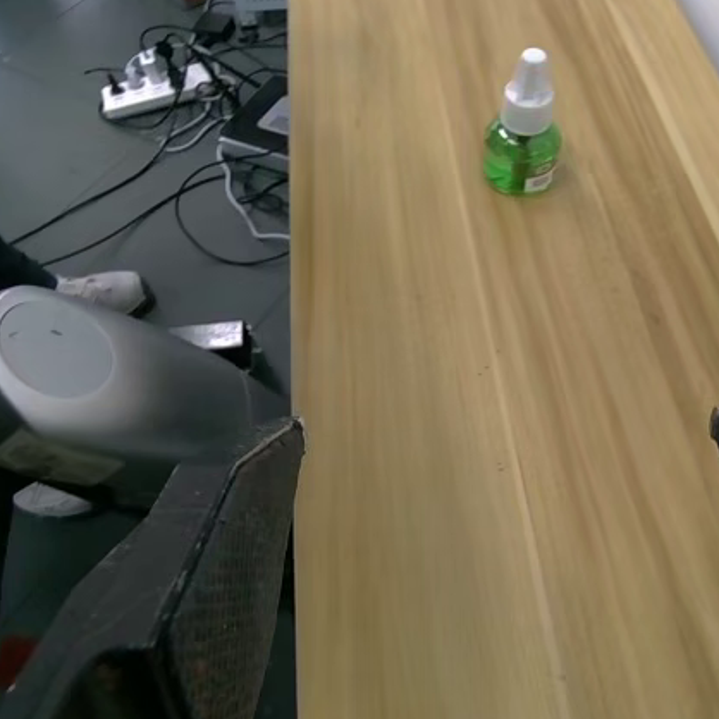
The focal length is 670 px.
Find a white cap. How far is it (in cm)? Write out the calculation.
Location: (527, 107)
Edges: (524, 135), (531, 49)
Size in the image = sqrt((531 - 524)^2 + (135 - 49)^2) = 86 px
Actual size ≈ 4.6 cm
Distance from the camera = focal length * actual size / size in the image = 670 * 4.6 / 86 = 35.8 cm
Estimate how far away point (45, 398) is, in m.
0.316
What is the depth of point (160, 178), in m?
1.276
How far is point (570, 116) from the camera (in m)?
0.483
